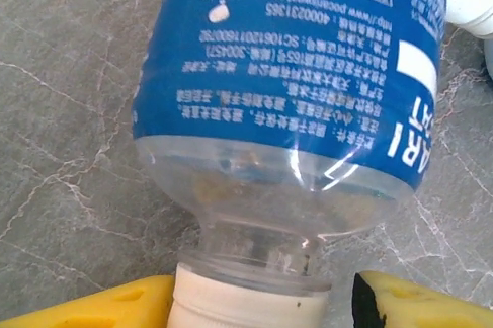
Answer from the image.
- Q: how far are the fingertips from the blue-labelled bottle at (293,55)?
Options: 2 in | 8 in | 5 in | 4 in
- 2 in
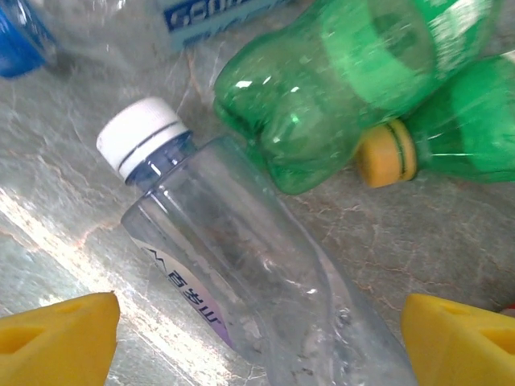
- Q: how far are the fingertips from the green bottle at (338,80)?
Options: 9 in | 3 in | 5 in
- 3 in
